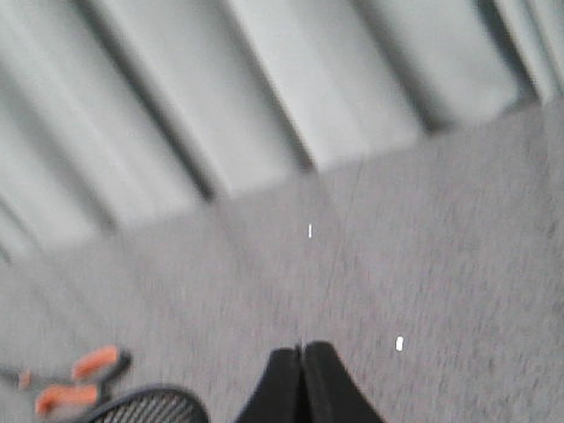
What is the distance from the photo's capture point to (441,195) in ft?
1.642

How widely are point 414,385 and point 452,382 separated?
0.071ft

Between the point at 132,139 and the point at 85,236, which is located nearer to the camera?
the point at 132,139

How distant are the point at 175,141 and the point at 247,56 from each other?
14.5 cm

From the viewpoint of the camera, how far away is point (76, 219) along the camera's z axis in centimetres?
81.1

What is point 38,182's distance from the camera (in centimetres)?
78.8

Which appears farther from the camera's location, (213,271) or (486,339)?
(213,271)

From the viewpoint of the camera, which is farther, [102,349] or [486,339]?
[102,349]

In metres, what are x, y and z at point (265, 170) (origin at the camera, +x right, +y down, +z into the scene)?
(-0.020, -0.049, 0.707)

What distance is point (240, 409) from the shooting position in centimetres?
38.4

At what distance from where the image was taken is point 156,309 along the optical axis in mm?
558

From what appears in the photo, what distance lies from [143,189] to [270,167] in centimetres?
16.9

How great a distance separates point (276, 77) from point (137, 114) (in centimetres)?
18.0

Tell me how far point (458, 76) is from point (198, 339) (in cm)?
39.3

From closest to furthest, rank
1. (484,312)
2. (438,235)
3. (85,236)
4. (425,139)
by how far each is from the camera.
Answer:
(484,312) < (438,235) < (425,139) < (85,236)

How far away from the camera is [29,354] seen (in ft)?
1.958

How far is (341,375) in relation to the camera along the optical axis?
3.79 inches

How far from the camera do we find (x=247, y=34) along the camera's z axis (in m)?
0.638

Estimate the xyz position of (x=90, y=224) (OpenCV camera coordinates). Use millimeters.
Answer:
(-261, 18, 815)

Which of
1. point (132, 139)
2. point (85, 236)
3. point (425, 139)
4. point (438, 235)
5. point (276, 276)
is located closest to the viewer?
point (438, 235)

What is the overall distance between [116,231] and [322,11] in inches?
16.01

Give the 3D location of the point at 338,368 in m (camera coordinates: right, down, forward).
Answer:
(0.010, 0.027, 0.099)

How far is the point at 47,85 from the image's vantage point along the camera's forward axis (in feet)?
2.411
